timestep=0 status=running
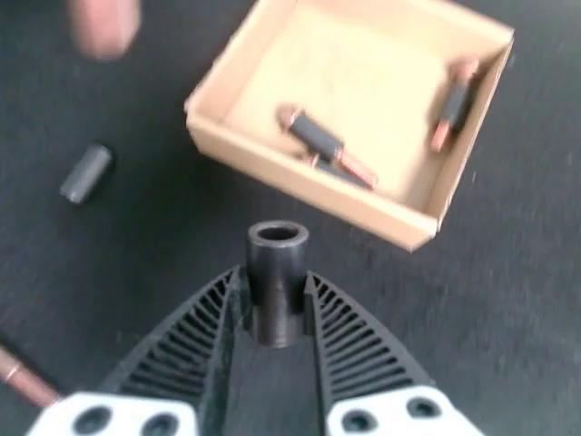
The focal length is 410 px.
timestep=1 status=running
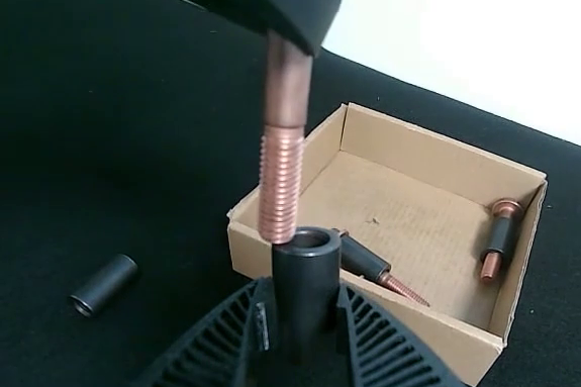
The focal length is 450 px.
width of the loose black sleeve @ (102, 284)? I'd estimate 1.6 cm.
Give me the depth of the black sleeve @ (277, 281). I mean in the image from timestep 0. It's roughly 12.2 cm from the lens.
